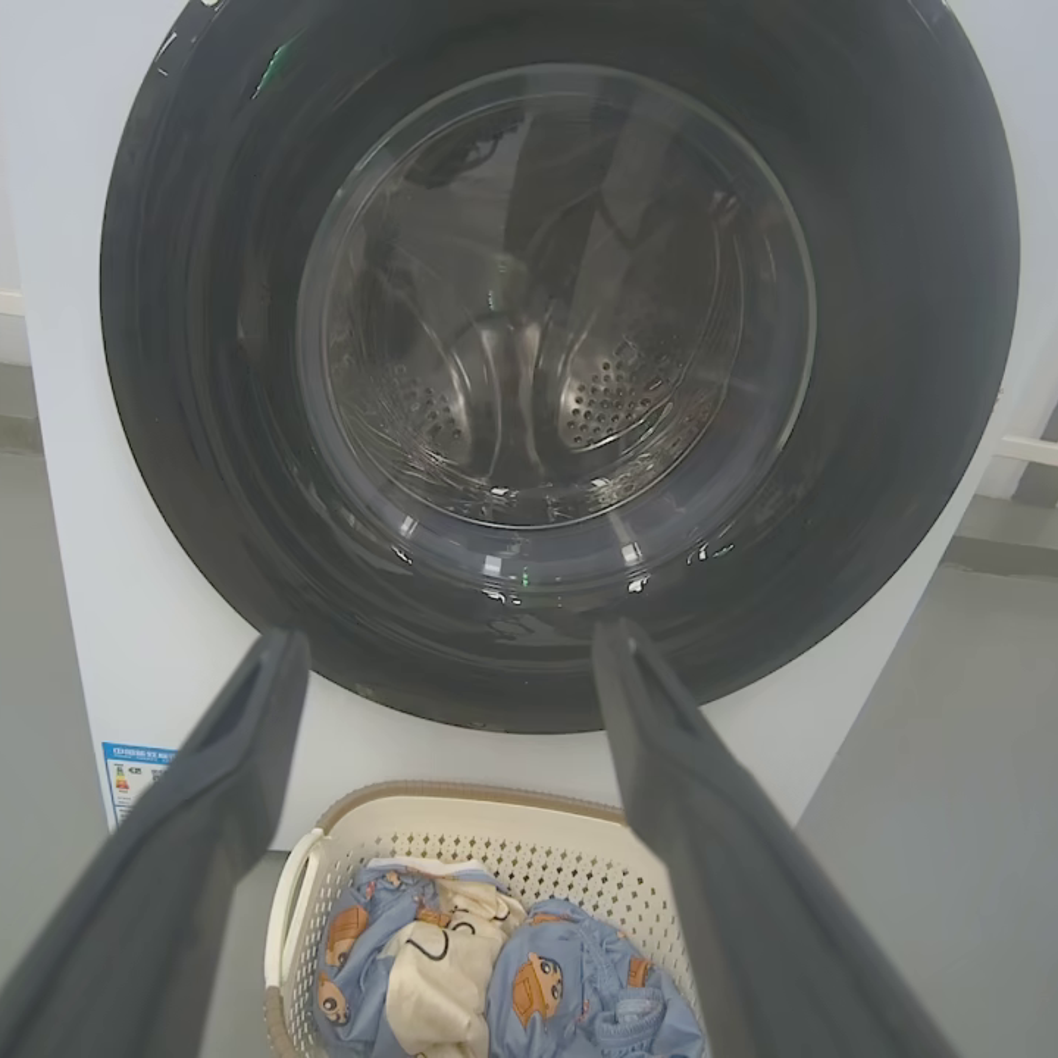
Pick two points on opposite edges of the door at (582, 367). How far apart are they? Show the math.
Real span ≈ 46.8 cm
Edges: (108, 367), (1004, 367)
Span in the image = 1004 - 108 = 896 px
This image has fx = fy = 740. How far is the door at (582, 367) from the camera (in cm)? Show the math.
Distance = focal length * real span / span in the image = 740 * 46.8 / 896 = 38.7 cm
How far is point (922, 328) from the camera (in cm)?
37.5
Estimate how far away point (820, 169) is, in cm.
35.5
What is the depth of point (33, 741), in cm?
71.2
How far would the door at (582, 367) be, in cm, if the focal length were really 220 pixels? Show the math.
Distance = focal length * real span / span in the image = 220 * 46.8 / 896 = 11.5 cm
